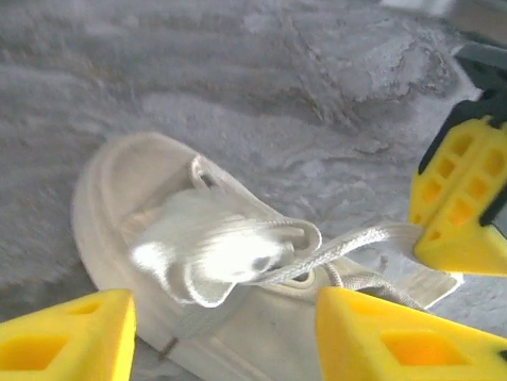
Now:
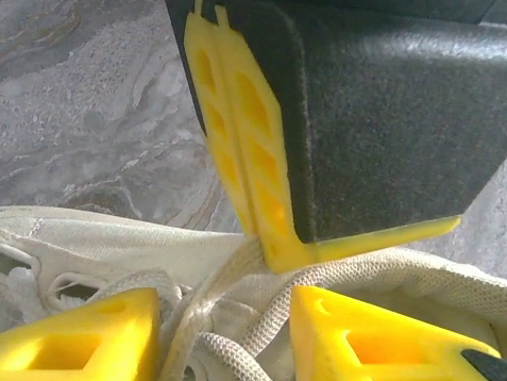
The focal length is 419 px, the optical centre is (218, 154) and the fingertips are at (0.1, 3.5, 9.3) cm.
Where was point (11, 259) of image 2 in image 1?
[212, 181]
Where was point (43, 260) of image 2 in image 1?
[229, 192]
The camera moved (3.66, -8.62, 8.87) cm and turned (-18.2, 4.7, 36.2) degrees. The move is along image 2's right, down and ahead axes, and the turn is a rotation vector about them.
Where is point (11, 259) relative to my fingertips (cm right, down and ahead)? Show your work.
Match in image 1: (212, 181)
Lens distortion: small
Without the rotation = (212, 181) rotated by (18.2, -4.7, -36.2) degrees = (155, 64)
Parallax in y = 64 - 259 = -195 px
Pixels from centre = 64 - 154 = -90 px
Depth = (focal length * move down - pixels from centre * move ahead) / parallax = (419 * (-8.62) - (-90) * 8.87) / (-195) = (-3611.78 - (-798.3)) / (-195) = -2813.48 / (-195) = 14.4 cm
Right of the camera = (x - centre x) * depth / focal length = (11 - 218) * 14.4 / 419 = -7.1 cm
Down from the camera = (y - centre y) * depth / focal length = (259 - 154) * 14.4 / 419 = 3.6 cm
From the fingertips = (right, down, depth) - fingertips = (-7.1, 3.6, 14.4) - (0.1, 3.5, 9.3) = (-7.2, 0.1, 5.1) cm
Would closing now pinch that exact spot? no
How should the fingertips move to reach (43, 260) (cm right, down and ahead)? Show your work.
Match in image 1: (229, 192)
Lens distortion: small
Without the rotation = (229, 192) rotated by (18.2, -4.7, -36.2) degrees = (176, 63)
Parallax in y = 63 - 260 = -197 px
Pixels from centre = 63 - 154 = -91 px
Depth = (focal length * move down - pixels from centre * move ahead) / parallax = (419 * (-8.62) - (-91) * 8.87) / (-197) = (-3611.78 - (-807.17)) / (-197) = -2804.61 / (-197) = 14.2 cm
Right of the camera = (x - centre x) * depth / focal length = (43 - 218) * 14.2 / 419 = -5.9 cm
Down from the camera = (y - centre y) * depth / focal length = (260 - 154) * 14.2 / 419 = 3.6 cm
From the fingertips = (right, down, depth) - fingertips = (-5.9, 3.6, 14.2) - (0.1, 3.5, 9.3) = (-6.0, 0.1, 4.9) cm
Would closing now pinch that exact spot? no
